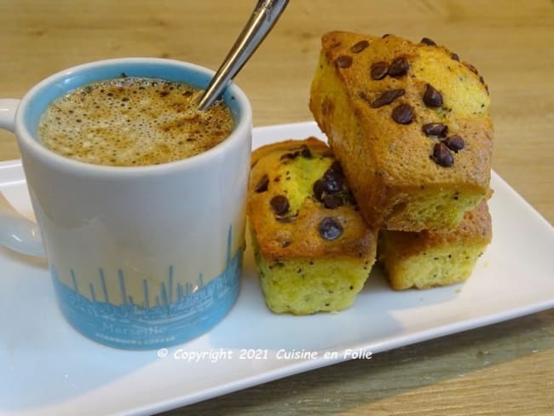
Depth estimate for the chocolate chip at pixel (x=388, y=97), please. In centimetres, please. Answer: The estimated depth of the chocolate chip at pixel (x=388, y=97) from the camera is 35.8 cm.
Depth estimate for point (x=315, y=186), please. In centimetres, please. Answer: The estimated depth of point (x=315, y=186) from the camera is 37.1 cm.
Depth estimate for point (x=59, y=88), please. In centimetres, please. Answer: The estimated depth of point (x=59, y=88) from the camera is 34.9 cm.
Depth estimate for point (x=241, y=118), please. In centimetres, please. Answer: The estimated depth of point (x=241, y=118) from the camera is 33.9 cm.
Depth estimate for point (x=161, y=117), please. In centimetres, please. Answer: The estimated depth of point (x=161, y=117) from the camera is 35.0 cm.
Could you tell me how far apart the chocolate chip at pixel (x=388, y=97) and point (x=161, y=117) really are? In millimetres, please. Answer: As the crow flies, the chocolate chip at pixel (x=388, y=97) to point (x=161, y=117) is 89 mm.
